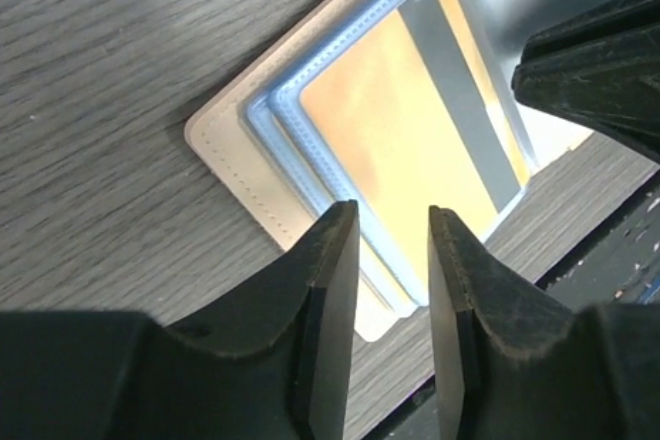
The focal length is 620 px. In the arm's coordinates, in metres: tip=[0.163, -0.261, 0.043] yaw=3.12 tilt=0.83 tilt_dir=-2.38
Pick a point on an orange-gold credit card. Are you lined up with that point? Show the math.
Orange-gold credit card: at (396, 133)
Spot straight below the gripper: (342, 191)
Gap right in the image ~ 0.018 m
Gap up in the image ~ 0.013 m
Image right, in the arm's axes = (cos(yaw), sin(yaw)) = (cos(3.12), sin(3.12)) = (-1.000, 0.022)
Image up, in the arm's axes = (-sin(yaw), cos(yaw)) = (-0.022, -1.000)
Move = gap right * image right + gap up * image up = 0.018 * (-1.000, 0.022) + 0.013 * (-0.022, -1.000) = (-0.018, -0.013) m
Goal = tip + move = (0.163, -0.261) + (-0.018, -0.013) = (0.145, -0.274) m
Length of the move = sqrt((-0.018)**2 + (-0.013)**2) = 0.022 m
Lined up (within 0.02 m)? 0.022 >= 0.02, so no
